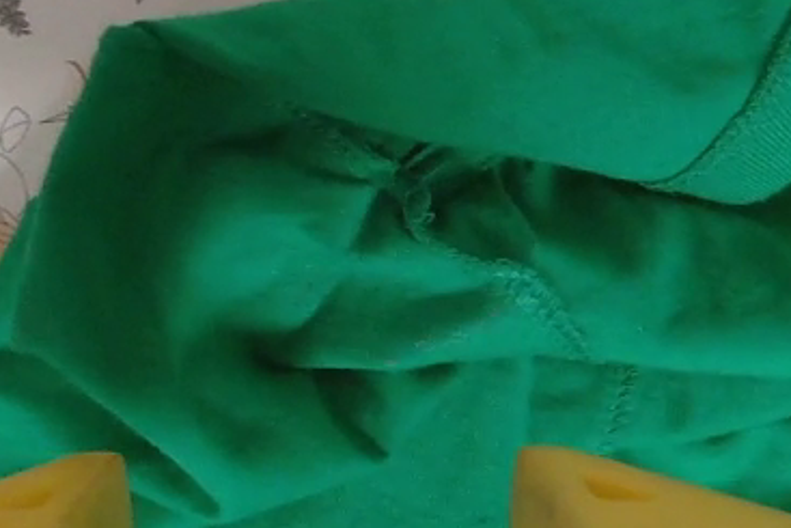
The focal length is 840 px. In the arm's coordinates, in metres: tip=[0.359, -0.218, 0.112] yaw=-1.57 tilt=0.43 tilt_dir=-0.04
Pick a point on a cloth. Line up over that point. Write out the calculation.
Cloth: pixel (514, 223)
Going straight down, the gripper lands at: (311, 347)
Offset right in the image ≈ 0.040 m
Offset up in the image ≈ 0.024 m
Image right, in the arm's axes = (cos(yaw), sin(yaw)) = (cos(-1.57), sin(-1.57)) = (0.001, -1.000)
Image up, in the arm's axes = (-sin(yaw), cos(yaw)) = (1.000, 0.001)
Move = offset right × image right + offset up × image up = 0.040 × (0.001, -1.000) + 0.024 × (1.000, 0.001) = (0.024, -0.040) m
Target = tip + move = (0.359, -0.218) + (0.024, -0.040) = (0.383, -0.258) m
Length of the move = √(0.024² + (-0.040)²) = 0.047 m
Lined up to begin with (within 0.02 m)? 0.047 ≥ 0.02, so no
